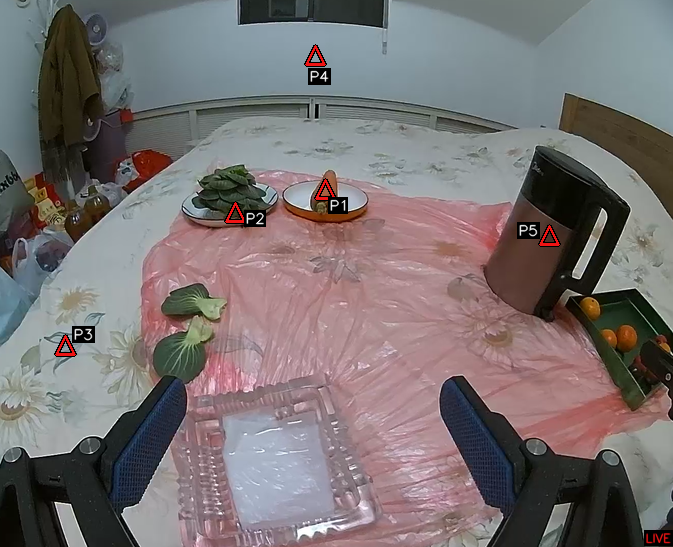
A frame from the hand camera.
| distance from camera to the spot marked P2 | 21.6 inches |
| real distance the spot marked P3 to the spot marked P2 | 14.6 inches |
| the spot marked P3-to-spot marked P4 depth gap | 53.6 inches |
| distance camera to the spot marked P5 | 14.5 inches |
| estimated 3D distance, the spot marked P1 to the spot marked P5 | 15.8 inches |
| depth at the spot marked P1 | 22.9 inches |
